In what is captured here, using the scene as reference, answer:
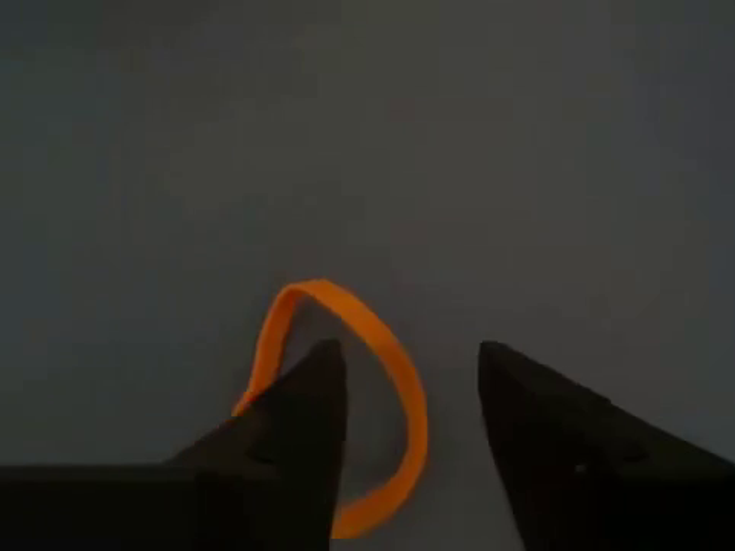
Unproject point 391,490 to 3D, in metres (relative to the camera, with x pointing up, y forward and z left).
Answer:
(-0.056, 0.127, -0.006)

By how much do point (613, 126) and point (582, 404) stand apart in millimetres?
101

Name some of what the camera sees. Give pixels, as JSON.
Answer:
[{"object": "orange rubber band", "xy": [397, 360]}]

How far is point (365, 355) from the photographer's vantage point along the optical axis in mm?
133

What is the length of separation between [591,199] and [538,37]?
0.050 m

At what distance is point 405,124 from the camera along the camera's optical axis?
138 millimetres

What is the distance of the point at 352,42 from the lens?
13.9 centimetres

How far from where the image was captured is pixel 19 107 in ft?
0.425

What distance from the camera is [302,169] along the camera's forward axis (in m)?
0.135

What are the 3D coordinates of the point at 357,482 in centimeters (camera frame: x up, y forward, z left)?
(-5.5, 13.1, 0.3)

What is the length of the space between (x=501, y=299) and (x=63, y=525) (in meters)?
0.117

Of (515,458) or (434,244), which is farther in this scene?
(434,244)

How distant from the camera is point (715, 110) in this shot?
14.6 cm

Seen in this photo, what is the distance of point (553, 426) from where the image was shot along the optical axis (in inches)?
2.82

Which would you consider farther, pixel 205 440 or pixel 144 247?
pixel 144 247

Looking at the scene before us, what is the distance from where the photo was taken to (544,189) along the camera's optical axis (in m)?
0.140

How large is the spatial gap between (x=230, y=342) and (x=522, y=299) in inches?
3.15

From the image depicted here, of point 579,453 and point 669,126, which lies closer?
point 579,453
